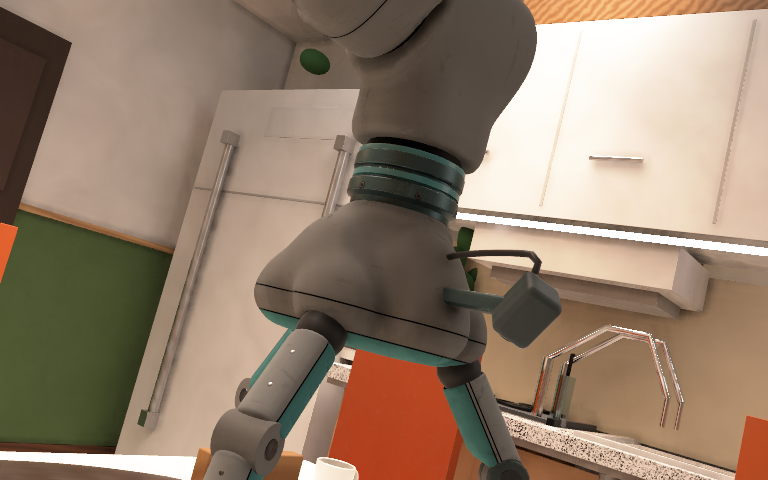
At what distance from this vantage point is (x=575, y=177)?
2.796 m

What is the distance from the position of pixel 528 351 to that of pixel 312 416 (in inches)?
39.41

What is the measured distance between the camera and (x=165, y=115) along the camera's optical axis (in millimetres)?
4262

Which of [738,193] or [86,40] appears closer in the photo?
[738,193]

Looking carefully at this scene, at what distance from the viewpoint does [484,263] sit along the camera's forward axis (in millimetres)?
3071

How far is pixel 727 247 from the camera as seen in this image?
242.1 centimetres

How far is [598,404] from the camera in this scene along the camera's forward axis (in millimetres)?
2998

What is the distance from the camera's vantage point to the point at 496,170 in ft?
9.886

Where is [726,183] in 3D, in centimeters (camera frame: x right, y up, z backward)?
(115.2, 19.0, -246.5)

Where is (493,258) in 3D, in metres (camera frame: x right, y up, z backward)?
(0.443, -0.075, -2.963)

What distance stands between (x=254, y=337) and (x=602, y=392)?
64.78 inches

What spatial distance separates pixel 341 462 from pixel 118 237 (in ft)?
10.217

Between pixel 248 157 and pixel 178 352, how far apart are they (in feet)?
3.630

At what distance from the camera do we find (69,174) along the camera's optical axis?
3.855m

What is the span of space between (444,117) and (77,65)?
153.96 inches

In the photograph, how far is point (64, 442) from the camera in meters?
4.005

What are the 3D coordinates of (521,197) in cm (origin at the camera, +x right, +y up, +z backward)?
(54.7, 16.9, -291.2)

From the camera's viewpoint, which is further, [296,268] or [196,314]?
[196,314]

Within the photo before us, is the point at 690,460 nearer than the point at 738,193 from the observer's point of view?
No

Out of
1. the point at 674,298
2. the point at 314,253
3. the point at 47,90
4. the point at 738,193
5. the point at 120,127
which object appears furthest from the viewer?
the point at 120,127

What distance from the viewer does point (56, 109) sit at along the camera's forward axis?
12.336 feet

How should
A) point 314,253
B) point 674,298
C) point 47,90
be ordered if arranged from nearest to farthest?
point 314,253
point 674,298
point 47,90

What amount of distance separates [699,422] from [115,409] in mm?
3120
